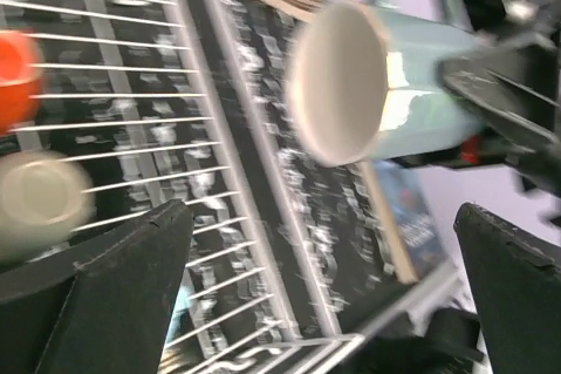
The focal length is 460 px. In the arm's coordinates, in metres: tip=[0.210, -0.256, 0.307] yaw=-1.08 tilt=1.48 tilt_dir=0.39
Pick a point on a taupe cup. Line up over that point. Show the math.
Taupe cup: at (28, 203)
Going straight down, the gripper lands at: (12, 332)
Gap right in the image ≈ -0.041 m (as if seen from straight overhead; perspective puts the point's pixel right of the landing spot)
Gap up in the image ≈ 0.053 m
Image right, in the arm's axes = (cos(yaw), sin(yaw)) = (cos(-1.08), sin(-1.08)) = (0.471, -0.882)
Image up, in the arm's axes = (-sin(yaw), cos(yaw)) = (0.882, 0.471)
Move = gap right × image right + gap up × image up = -0.041 × (0.471, -0.882) + 0.053 × (0.882, 0.471) = (0.027, 0.061) m
New position = tip + move = (0.210, -0.256) + (0.027, 0.061) = (0.237, -0.195) m
Length of the move = √(0.027² + 0.061²) = 0.067 m
Lined up before moving (within 0.02 m)? 0.067 ≥ 0.02, so no
